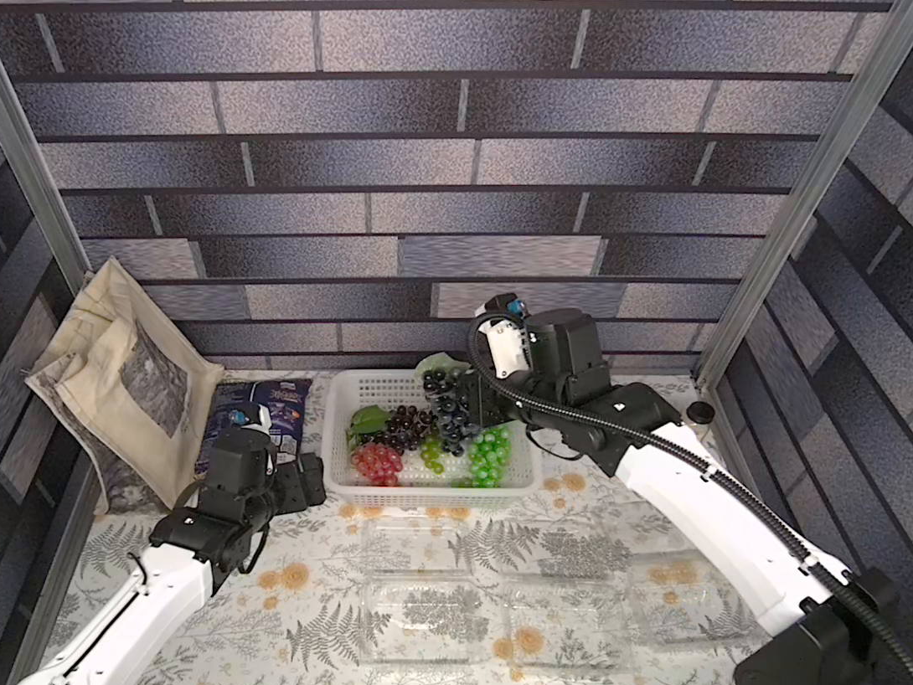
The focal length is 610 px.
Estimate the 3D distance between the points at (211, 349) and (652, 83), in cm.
88.1
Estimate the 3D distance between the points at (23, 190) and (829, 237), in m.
1.240
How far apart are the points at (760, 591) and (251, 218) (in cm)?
89.0
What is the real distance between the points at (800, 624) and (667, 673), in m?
0.496
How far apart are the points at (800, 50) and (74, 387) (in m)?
1.095
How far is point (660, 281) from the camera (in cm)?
112.0
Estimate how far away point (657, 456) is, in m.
0.522
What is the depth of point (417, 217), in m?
1.018
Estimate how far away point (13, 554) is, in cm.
90.9
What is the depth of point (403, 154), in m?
0.939
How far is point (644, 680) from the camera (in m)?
0.858
